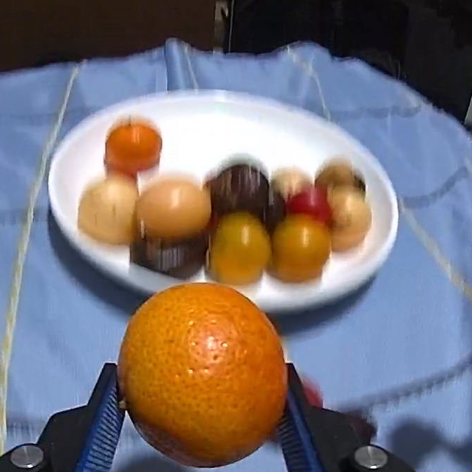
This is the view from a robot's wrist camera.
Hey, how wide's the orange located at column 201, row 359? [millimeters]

My estimate is 40 mm.

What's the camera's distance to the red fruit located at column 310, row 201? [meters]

0.266 m.

